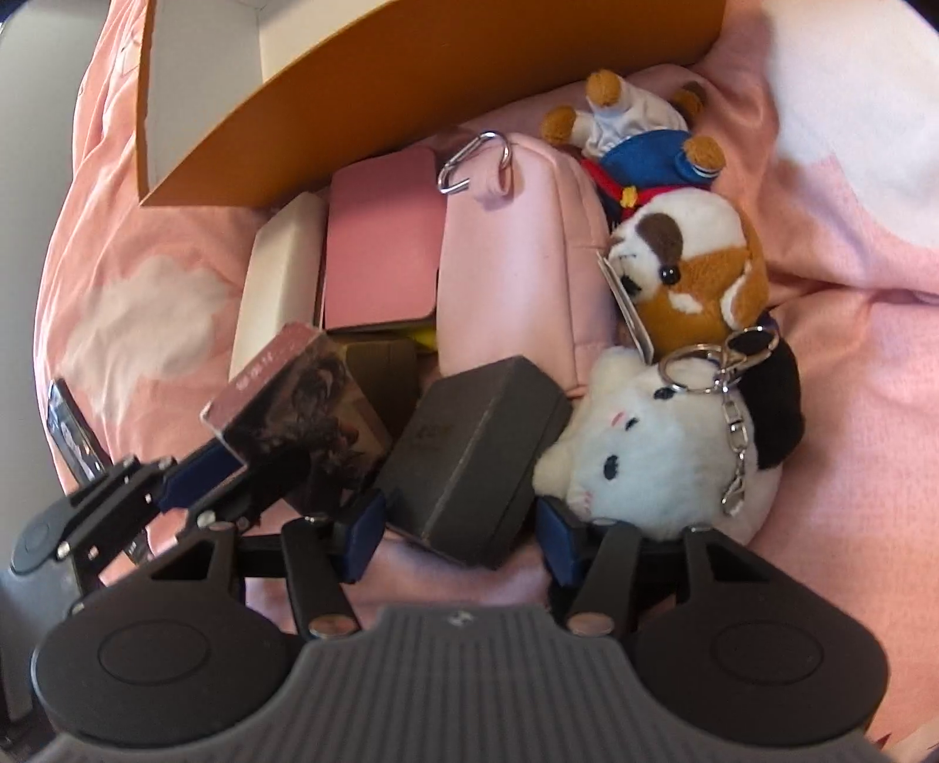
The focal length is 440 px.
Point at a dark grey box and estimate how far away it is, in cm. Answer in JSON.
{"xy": [455, 478], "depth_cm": 14.0}
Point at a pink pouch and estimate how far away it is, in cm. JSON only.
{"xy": [520, 287], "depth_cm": 17.1}
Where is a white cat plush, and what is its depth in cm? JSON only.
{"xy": [644, 454], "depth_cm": 10.8}
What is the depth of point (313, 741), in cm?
3.4
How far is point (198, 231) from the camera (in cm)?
24.5
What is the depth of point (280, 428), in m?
0.156
